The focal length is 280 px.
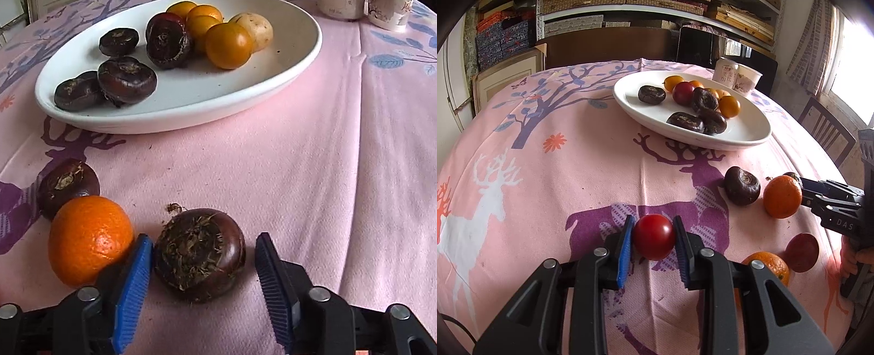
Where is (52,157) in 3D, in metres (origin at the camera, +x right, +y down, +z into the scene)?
(-0.125, -0.014, 0.186)

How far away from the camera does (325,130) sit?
172mm

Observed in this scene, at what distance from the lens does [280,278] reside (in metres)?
0.085

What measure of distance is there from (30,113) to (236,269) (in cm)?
25.2

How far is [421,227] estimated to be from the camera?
0.117 m

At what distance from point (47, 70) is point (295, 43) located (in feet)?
0.753

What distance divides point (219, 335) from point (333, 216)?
0.079m

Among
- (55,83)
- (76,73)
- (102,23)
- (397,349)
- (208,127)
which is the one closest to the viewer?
(397,349)

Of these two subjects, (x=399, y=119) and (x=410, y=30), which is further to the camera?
(x=410, y=30)

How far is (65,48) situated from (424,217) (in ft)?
1.114

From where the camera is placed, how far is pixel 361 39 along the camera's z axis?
248mm

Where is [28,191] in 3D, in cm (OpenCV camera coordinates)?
(-13.6, 1.1, 16.9)

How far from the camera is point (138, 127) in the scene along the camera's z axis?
152mm

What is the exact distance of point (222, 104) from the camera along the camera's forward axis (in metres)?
0.144

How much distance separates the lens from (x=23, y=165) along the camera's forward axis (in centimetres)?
18.6

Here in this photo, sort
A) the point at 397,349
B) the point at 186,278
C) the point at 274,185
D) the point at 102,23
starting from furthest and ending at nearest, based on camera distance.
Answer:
the point at 102,23, the point at 274,185, the point at 186,278, the point at 397,349

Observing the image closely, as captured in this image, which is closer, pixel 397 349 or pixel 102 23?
pixel 397 349

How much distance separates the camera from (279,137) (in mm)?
173

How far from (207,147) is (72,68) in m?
0.181

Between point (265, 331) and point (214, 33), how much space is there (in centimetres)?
19.8

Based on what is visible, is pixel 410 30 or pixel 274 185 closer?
pixel 274 185

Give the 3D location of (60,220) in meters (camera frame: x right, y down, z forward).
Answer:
(-0.066, 0.018, 0.104)

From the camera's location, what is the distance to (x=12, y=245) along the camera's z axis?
0.142 m
